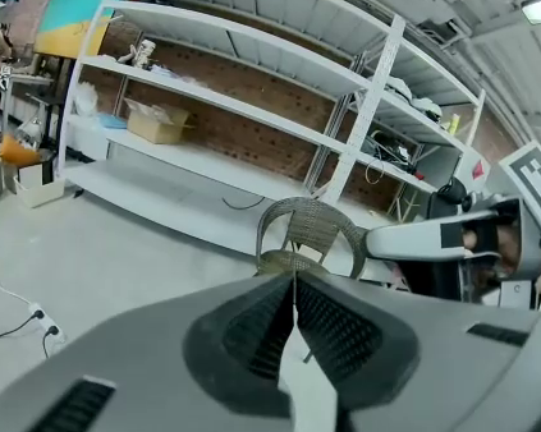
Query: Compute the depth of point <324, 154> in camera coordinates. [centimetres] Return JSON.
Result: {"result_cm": 161.4}
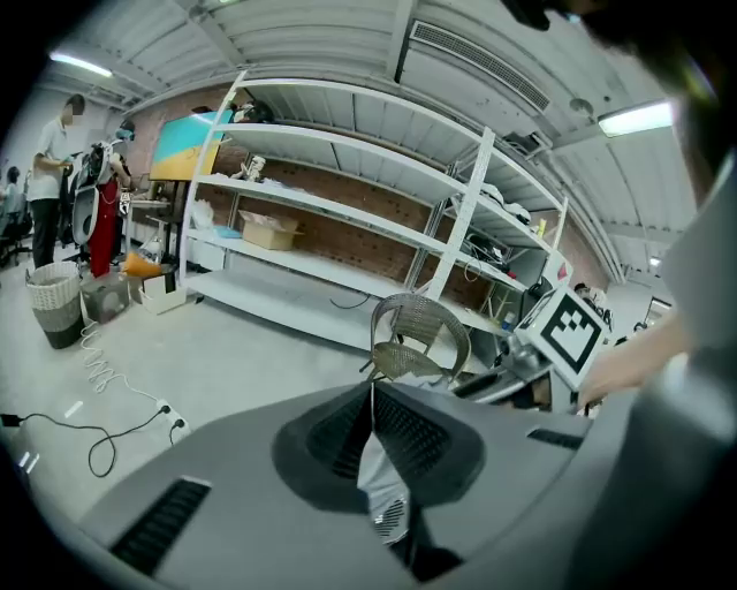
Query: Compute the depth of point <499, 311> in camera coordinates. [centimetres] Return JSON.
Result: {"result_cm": 133.4}
